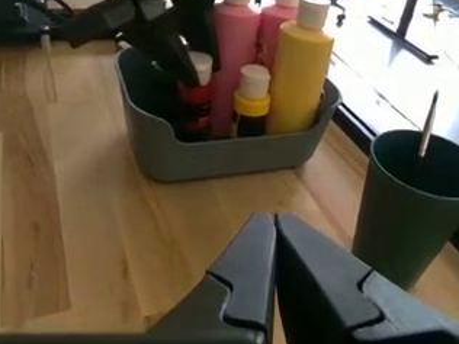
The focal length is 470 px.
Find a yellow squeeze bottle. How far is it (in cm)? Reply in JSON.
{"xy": [305, 44], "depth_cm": 40.6}
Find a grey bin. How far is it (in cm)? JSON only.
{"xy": [173, 161], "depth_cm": 41.6}
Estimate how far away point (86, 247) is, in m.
0.364
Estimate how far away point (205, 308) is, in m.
0.063
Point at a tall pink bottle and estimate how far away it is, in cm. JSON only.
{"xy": [237, 18], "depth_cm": 42.2}
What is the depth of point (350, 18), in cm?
344.6
